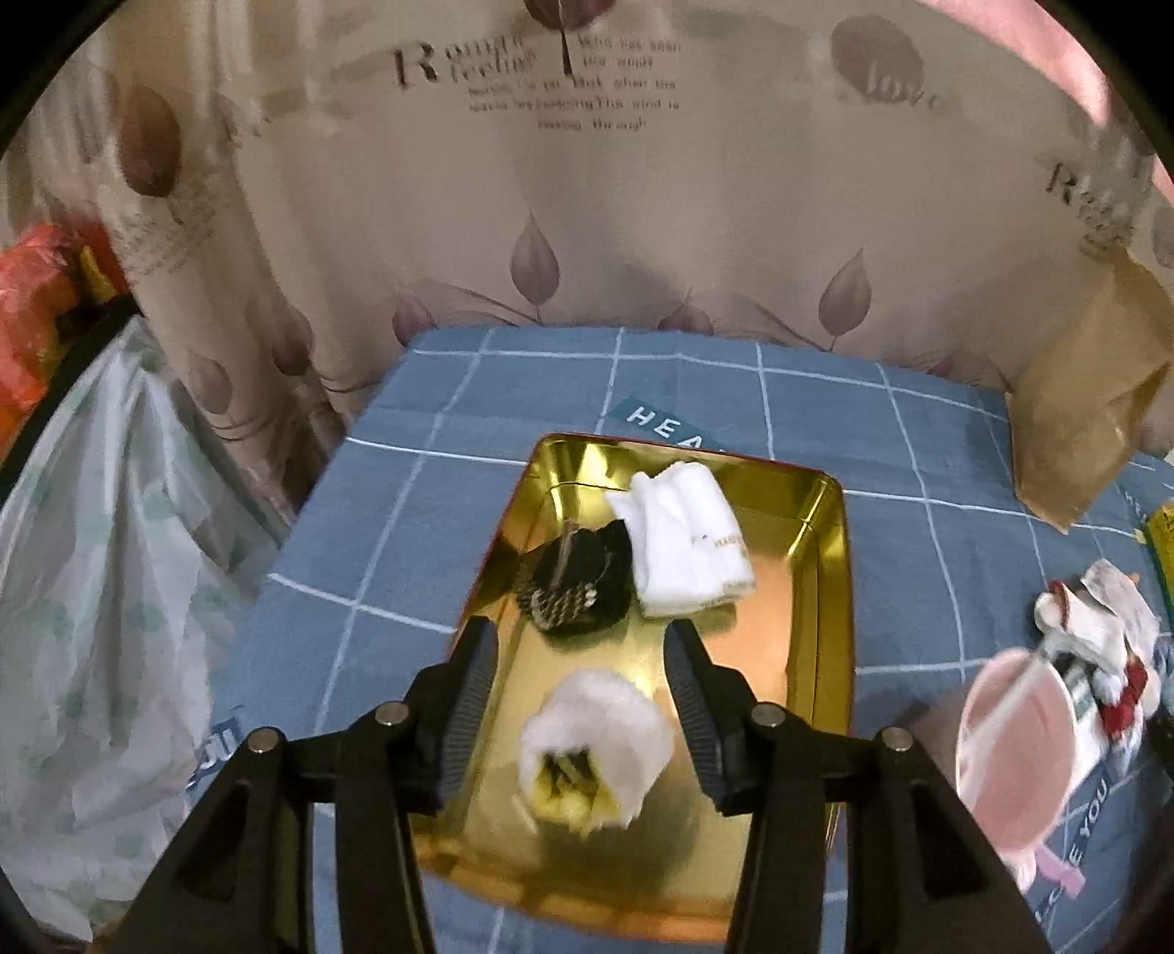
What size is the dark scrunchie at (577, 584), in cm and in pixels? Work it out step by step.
Real size ≈ 5.6 cm
Edges: (564, 532), (587, 635)
Size in the image = √((587 - 564)² + (635 - 532)²) = 106 px
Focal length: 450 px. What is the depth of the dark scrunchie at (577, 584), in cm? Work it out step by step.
Distance = focal length × real size / size in the image = 450 × 5.6 / 106 = 23.8 cm
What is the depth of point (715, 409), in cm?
32.3
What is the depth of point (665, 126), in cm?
23.1
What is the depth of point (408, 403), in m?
0.354
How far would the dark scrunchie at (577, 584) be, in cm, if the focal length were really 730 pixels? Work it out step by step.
Distance = focal length × real size / size in the image = 730 × 5.6 / 106 = 38.6 cm
